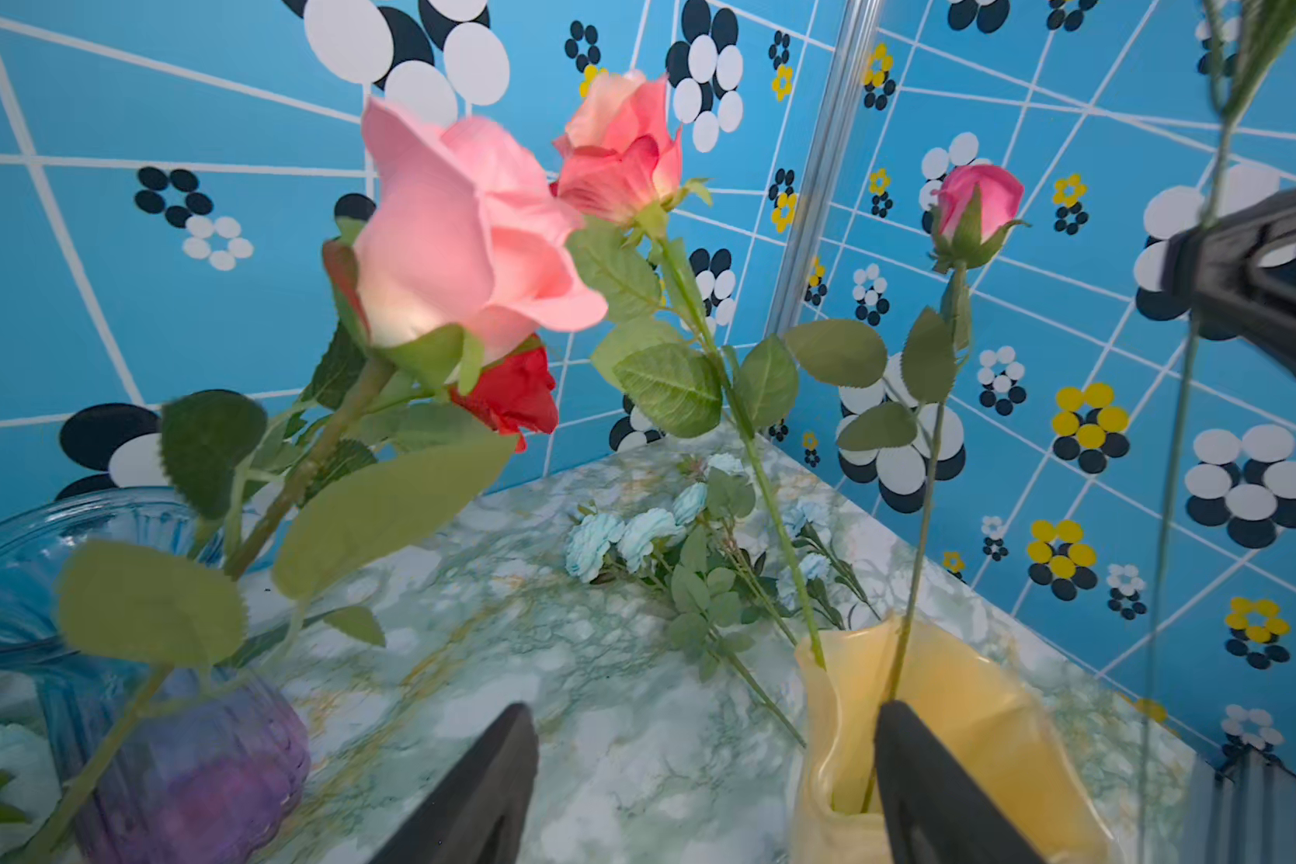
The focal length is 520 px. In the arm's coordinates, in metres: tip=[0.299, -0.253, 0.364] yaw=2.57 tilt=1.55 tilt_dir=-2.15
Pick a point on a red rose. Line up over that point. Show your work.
Red rose: at (512, 403)
Spot straight below the gripper: below the image
Error right in the image ≈ -0.088 m
Error up in the image ≈ 0.186 m
Image right, in the arm's axes = (cos(yaw), sin(yaw)) = (cos(2.57), sin(2.57)) = (-0.841, 0.541)
Image up, in the arm's axes = (-sin(yaw), cos(yaw)) = (-0.541, -0.841)
Move = error right × image right + error up × image up = -0.088 × (-0.841, 0.541) + 0.186 × (-0.541, -0.841) = (-0.027, -0.204) m
Target = tip + move = (0.299, -0.253) + (-0.027, -0.204) = (0.272, -0.457) m
Length of the move = √((-0.027)² + (-0.204)²) = 0.206 m
Lined up before the move (within 0.02 m)? 0.206 ≥ 0.02, so no
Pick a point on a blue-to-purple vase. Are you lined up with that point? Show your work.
Blue-to-purple vase: at (192, 801)
Spot straight below the gripper: below the image
Error right in the image ≈ -0.240 m
Error up in the image ≈ 0.112 m
Image right, in the arm's axes = (cos(yaw), sin(yaw)) = (cos(2.57), sin(2.57)) = (-0.841, 0.541)
Image up, in the arm's axes = (-sin(yaw), cos(yaw)) = (-0.541, -0.841)
Move = error right × image right + error up × image up = -0.240 × (-0.841, 0.541) + 0.112 × (-0.541, -0.841) = (0.141, -0.224) m
Target = tip + move = (0.299, -0.253) + (0.141, -0.224) = (0.440, -0.477) m
Length of the move = √(0.141² + (-0.224)²) = 0.265 m
Lined up (within 0.02 m)? 0.265 ≥ 0.02, so no
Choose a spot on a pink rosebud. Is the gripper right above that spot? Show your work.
Pink rosebud: at (621, 150)
Spot straight below the gripper: below the image
Error right in the image ≈ -0.047 m
Error up in the image ≈ 0.193 m
Image right, in the arm's axes = (cos(yaw), sin(yaw)) = (cos(2.57), sin(2.57)) = (-0.841, 0.541)
Image up, in the arm's axes = (-sin(yaw), cos(yaw)) = (-0.541, -0.841)
Move = error right × image right + error up × image up = -0.047 × (-0.841, 0.541) + 0.193 × (-0.541, -0.841) = (-0.065, -0.188) m
Target = tip + move = (0.299, -0.253) + (-0.065, -0.188) = (0.234, -0.441) m
Length of the move = √((-0.065)² + (-0.188)²) = 0.199 m
Lined up (within 0.02 m)? 0.199 ≥ 0.02, so no
